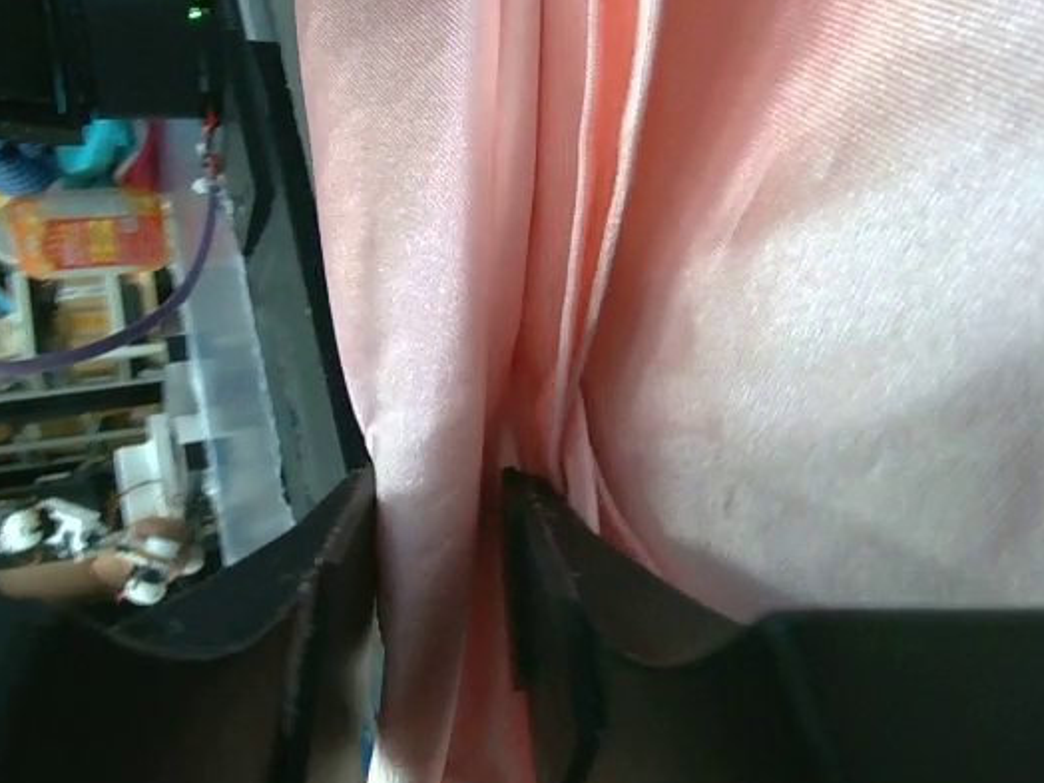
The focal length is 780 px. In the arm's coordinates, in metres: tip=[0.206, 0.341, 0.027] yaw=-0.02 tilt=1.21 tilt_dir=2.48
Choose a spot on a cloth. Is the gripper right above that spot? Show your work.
Cloth: pixel (706, 218)
Where the gripper would land: (526, 477)
Gap right in the picture ≈ 0.047 m
Gap up in the picture ≈ 0.053 m
Picture right, in the arm's axes = (cos(yaw), sin(yaw)) = (cos(-0.02), sin(-0.02)) = (1.000, -0.020)
Picture up, in the arm's axes = (-sin(yaw), cos(yaw)) = (0.020, 1.000)
Move = gap right · picture right + gap up · picture up = 0.047 · (1.000, -0.020) + 0.053 · (0.020, 1.000) = (0.048, 0.052) m
Goal = tip + move = (0.206, 0.341) + (0.048, 0.052) = (0.254, 0.393) m
Distance to move = √(0.048² + 0.052²) = 0.071 m
Lined up (within 0.02 m)? 0.071 ≥ 0.02, so no
